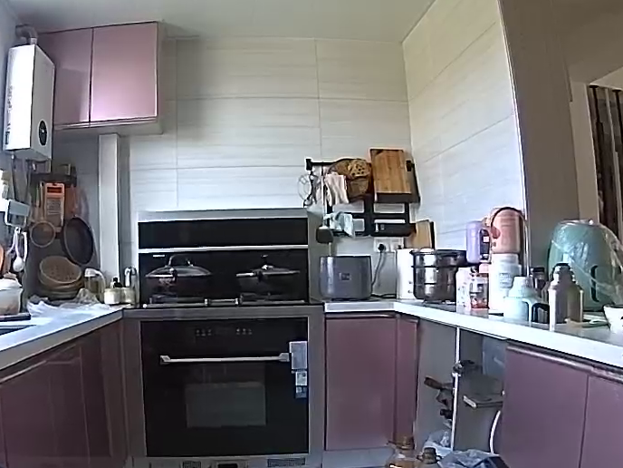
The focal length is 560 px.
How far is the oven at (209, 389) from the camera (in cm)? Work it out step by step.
Real size: about 85.6 cm
Edge pixels: (130, 390), (323, 388)
Size in the image = sqrt((323 - 130)^2 + (390 - 388)^2) = 193 px
Distance = focal length * real size / size in the image = 560 * 85.6 / 193 = 248.4 cm
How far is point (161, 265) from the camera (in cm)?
271.9
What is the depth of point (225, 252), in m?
2.697
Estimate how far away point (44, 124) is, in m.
2.494
